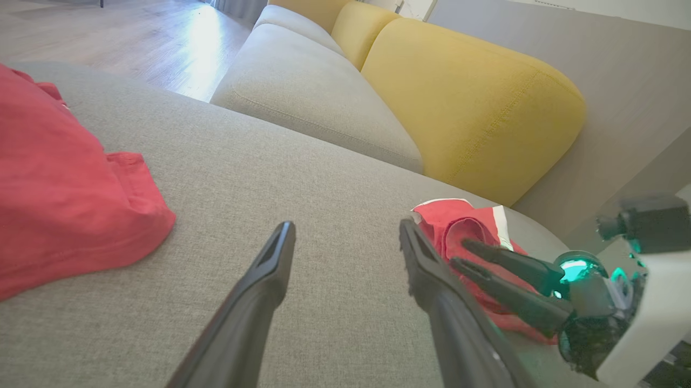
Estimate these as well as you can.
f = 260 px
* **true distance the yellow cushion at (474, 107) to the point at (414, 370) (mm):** 675
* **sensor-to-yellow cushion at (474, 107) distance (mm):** 675
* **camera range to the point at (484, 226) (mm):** 255
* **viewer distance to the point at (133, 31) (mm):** 1382
